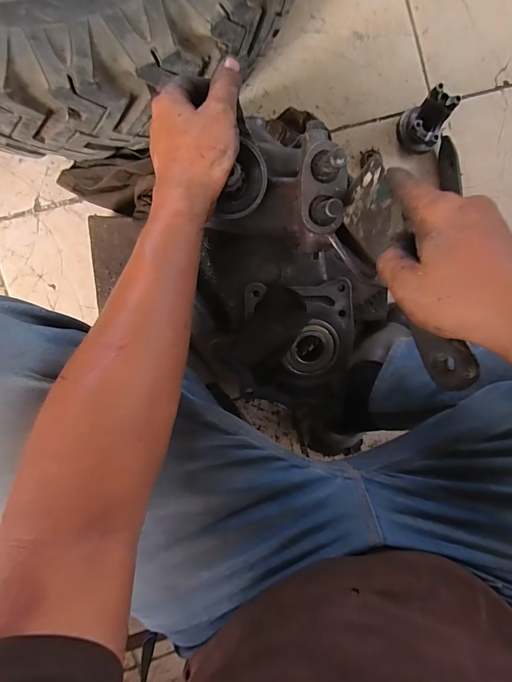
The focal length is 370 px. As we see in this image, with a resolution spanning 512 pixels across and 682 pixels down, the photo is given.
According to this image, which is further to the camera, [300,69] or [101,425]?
[300,69]

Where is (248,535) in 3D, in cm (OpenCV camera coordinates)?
(-0.6, 16.8, 32.3)

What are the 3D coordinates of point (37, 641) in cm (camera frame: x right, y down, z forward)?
(-9.7, 13.3, 16.6)

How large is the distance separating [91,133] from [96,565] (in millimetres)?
522

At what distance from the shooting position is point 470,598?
0.862 feet

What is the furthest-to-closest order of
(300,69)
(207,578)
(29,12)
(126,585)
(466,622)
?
(300,69) → (29,12) → (207,578) → (466,622) → (126,585)

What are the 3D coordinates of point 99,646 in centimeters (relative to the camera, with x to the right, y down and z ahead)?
(-7.4, 14.5, 17.8)

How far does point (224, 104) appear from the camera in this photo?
28.8 cm

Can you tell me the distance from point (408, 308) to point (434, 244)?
0.04 meters

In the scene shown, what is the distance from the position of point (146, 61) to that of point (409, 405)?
53.6 centimetres

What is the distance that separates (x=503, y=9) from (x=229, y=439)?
0.91m

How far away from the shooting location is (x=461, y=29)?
0.67 metres

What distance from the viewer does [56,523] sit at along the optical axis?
0.636 feet

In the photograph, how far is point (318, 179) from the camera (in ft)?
1.12

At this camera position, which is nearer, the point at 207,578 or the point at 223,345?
the point at 207,578

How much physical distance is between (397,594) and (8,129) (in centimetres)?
64.5

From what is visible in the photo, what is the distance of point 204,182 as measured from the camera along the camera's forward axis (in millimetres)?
286

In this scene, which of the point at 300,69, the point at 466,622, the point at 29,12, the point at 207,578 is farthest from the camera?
the point at 300,69

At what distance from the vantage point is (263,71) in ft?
2.10

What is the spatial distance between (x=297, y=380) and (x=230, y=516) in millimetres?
210

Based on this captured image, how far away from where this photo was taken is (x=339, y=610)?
0.809ft

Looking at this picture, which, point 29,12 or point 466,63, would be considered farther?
point 466,63

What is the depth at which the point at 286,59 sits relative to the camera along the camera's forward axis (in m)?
0.64
